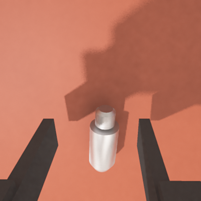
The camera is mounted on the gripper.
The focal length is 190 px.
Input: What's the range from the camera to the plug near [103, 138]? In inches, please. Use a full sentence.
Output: Seen from the camera, the plug near [103, 138] lies at a depth of 4.8 in.
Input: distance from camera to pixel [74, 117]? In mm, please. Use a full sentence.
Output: The range from the camera to pixel [74, 117] is 140 mm.
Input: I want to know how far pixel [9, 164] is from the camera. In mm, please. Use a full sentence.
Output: The camera sees pixel [9, 164] at a depth of 169 mm.
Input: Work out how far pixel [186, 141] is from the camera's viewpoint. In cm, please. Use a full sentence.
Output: The z-distance from the camera to pixel [186, 141] is 14.7 cm.
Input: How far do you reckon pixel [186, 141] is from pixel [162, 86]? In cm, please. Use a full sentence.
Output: Pixel [162, 86] lies at a distance from pixel [186, 141] of about 5.5 cm.
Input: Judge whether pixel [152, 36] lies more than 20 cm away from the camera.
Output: Nope.
